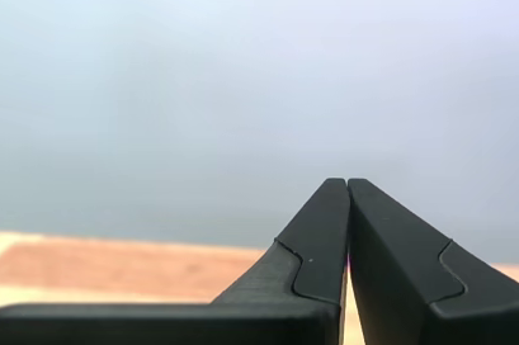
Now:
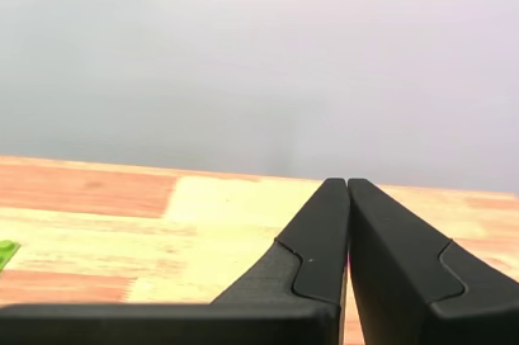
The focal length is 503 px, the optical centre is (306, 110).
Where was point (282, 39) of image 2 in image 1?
[358, 106]
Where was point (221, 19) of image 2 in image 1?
[299, 90]
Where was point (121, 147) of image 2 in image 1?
[207, 216]
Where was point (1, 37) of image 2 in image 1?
[100, 117]
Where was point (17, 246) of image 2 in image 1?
hidden
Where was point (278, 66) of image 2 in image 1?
[356, 132]
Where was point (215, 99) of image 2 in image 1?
[295, 167]
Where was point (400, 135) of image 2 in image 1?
[484, 196]
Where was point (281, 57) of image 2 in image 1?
[358, 124]
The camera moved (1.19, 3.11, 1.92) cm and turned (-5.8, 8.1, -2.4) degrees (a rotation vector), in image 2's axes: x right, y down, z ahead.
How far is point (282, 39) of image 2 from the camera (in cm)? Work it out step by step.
Match in image 1: (358, 106)
Lens distortion: small
Without the rotation = (358, 106) rotated by (5.8, -8.1, 2.4) degrees = (288, 56)
Disparity in y = 56 - 39 = 17 px
Pixels from centre = 56 - 110 = -54 px
Depth = (focal length · move down - pixels from centre · move ahead) / disparity = (503 · 3.11 - (-54) · 1.92) / 17 = (1564.33 - (-103.68)) / 17 = 1668.01 / 17 = 98.1 cm
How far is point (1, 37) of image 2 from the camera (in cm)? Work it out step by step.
Match in image 1: (100, 117)
Lens distortion: small
Without the rotation = (100, 117) rotated by (5.8, -8.1, 2.4) degrees = (11, 54)
Disparity in y = 54 - 37 = 17 px
Pixels from centre = 54 - 110 = -56 px
Depth = (focal length · move down - pixels from centre · move ahead) / disparity = (503 · 3.11 - (-56) · 1.92) / 17 = (1564.33 - (-107.52)) / 17 = 1671.85 / 17 = 98.3 cm
